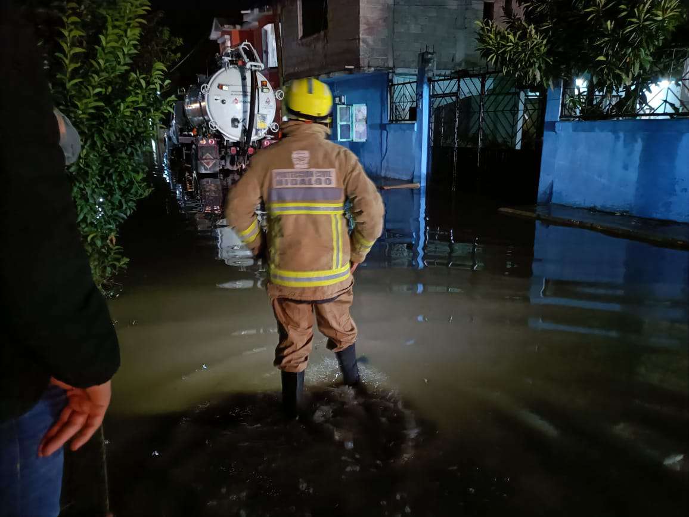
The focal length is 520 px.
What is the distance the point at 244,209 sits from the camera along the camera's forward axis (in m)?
3.08

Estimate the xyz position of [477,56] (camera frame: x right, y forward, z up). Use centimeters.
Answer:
(485, 1911, 737)

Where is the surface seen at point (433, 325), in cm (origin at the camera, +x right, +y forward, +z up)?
(85, 501, -65)

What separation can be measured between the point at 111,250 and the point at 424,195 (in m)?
10.2

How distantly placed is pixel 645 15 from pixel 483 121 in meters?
9.21

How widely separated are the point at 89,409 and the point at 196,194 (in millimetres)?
13701

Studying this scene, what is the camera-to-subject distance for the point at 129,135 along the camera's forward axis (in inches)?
173

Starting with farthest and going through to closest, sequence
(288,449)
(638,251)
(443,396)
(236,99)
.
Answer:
(236,99), (638,251), (443,396), (288,449)

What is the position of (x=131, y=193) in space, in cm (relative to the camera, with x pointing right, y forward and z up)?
(-196, 480, 60)

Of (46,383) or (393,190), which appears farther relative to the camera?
(393,190)

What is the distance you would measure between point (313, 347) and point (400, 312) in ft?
3.82

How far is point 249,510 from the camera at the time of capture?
104 inches

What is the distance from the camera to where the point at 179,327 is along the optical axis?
16.5 feet

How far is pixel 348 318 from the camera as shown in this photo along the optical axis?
351 centimetres

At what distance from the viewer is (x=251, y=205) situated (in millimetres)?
3090

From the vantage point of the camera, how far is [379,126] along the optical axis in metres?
17.8

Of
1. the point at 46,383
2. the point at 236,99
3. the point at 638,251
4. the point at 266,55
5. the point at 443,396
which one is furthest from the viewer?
the point at 266,55

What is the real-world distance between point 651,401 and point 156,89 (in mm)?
4497

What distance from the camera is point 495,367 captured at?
417 centimetres

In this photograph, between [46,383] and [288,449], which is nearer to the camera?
[46,383]

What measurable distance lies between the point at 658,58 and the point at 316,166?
9.26m

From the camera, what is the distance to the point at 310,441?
3.21 m

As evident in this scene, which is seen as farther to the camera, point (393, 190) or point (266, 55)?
point (266, 55)
